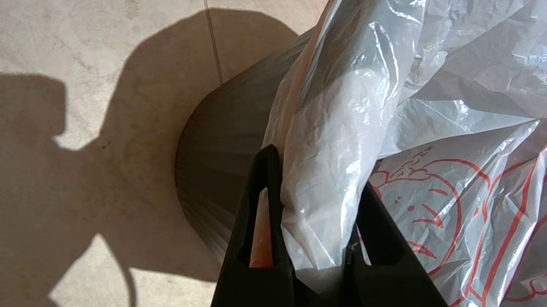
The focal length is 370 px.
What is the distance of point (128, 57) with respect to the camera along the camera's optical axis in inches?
13.21

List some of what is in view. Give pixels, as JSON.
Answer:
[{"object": "new bag", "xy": [415, 107]}, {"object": "ribbed dark bin wall", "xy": [215, 150]}]

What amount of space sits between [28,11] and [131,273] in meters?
0.242

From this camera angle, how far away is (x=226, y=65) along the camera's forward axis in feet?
1.245

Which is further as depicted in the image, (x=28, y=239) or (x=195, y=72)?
(x=195, y=72)

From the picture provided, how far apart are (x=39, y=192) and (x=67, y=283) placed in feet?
0.279

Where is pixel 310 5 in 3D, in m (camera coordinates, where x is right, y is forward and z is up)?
(0.042, 0.423, 0.167)

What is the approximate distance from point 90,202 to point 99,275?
69 mm

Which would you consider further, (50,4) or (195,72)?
(195,72)

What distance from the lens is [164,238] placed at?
356 mm

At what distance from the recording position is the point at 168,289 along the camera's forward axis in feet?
1.177

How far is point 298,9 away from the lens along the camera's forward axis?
0.416 m

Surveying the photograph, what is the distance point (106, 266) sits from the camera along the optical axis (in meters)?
0.332

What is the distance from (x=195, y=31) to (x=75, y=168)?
0.170 meters

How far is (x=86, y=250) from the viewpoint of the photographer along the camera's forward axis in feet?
1.061

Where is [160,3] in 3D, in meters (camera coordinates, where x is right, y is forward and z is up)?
(-0.105, 0.347, 0.140)

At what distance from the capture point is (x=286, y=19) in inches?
16.10
